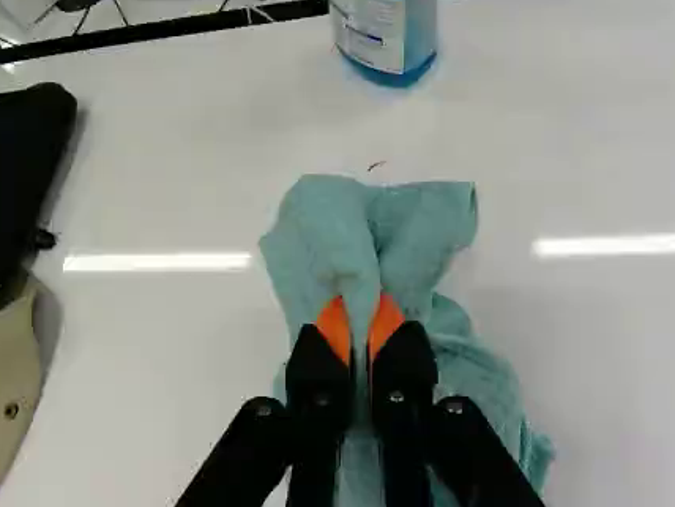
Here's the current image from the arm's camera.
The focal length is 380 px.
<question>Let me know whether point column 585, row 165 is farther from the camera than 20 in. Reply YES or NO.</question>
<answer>NO</answer>
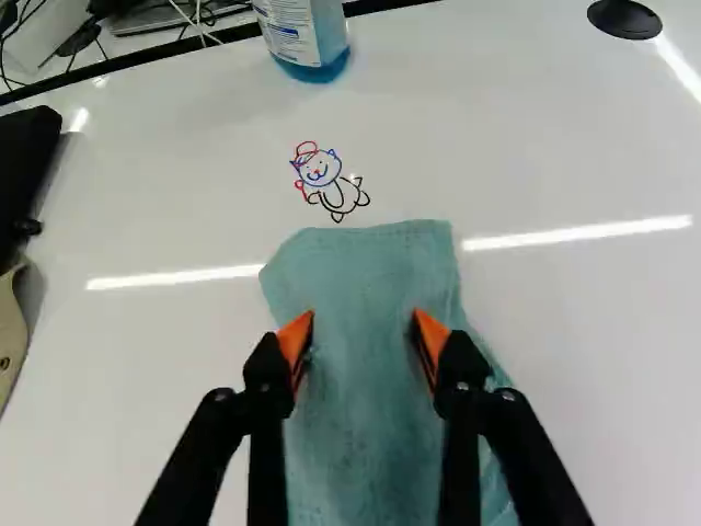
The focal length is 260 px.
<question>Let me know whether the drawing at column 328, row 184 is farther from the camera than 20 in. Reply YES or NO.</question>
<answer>NO</answer>
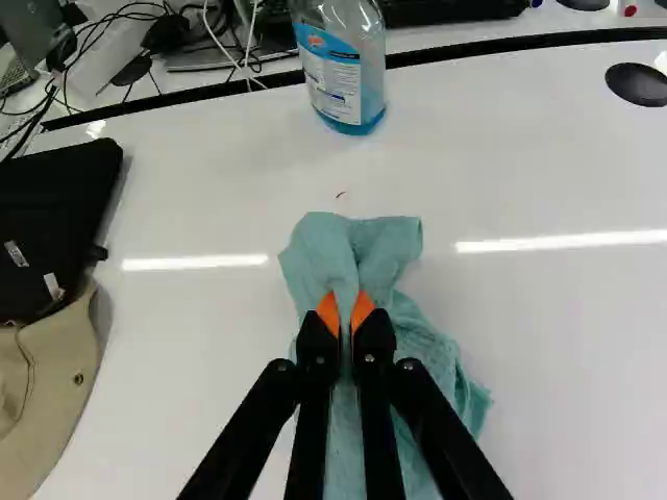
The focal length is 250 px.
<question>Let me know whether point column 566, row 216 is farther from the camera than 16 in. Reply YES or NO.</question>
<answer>NO</answer>
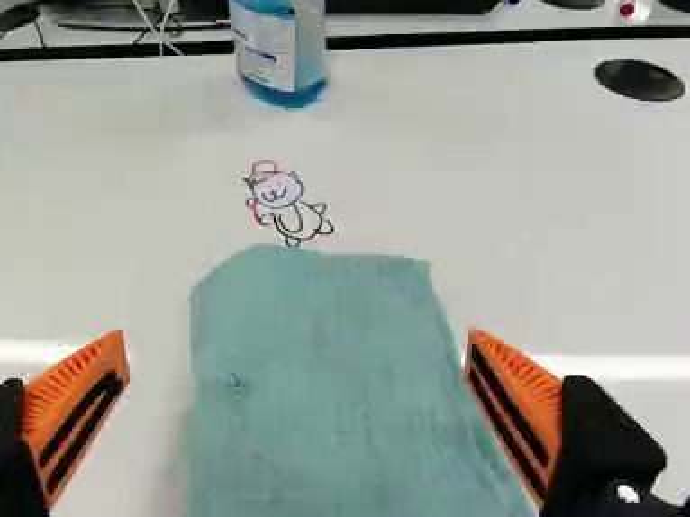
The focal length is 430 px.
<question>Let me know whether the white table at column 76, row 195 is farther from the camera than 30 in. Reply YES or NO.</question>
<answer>NO</answer>
